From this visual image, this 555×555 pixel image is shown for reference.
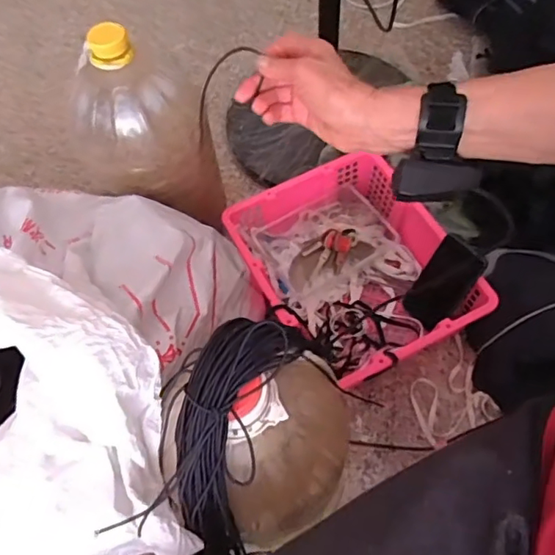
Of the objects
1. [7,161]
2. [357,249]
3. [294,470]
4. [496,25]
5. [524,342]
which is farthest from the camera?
[496,25]

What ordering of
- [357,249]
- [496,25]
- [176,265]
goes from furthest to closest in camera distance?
[496,25] > [357,249] > [176,265]

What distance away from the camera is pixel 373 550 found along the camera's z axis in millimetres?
398

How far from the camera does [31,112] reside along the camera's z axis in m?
1.202

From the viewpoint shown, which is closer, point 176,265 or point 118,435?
point 118,435

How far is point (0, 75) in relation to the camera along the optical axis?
4.055 ft

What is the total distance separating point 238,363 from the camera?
1.440 ft

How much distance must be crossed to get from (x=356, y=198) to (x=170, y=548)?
694 millimetres

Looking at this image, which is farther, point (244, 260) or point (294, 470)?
point (244, 260)

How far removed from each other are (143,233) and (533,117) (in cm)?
48.7

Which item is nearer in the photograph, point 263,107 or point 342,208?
point 263,107

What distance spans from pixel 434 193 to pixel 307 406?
0.227 metres

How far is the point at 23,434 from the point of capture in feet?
1.641

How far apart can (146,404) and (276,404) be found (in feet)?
0.463

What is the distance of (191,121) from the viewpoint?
77.4cm

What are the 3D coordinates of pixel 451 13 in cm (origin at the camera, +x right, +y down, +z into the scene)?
(43.2, -65.7, 136.1)

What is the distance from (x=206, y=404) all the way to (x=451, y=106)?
11.97 inches

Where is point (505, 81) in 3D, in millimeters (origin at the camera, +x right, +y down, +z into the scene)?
(183, -157, 438)

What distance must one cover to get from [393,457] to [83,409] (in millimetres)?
476

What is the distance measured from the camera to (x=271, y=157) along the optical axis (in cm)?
108.7

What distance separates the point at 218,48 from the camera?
1273 millimetres

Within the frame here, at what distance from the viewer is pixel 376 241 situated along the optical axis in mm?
979

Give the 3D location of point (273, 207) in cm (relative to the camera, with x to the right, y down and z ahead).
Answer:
(-0.7, -11.9, 93.0)
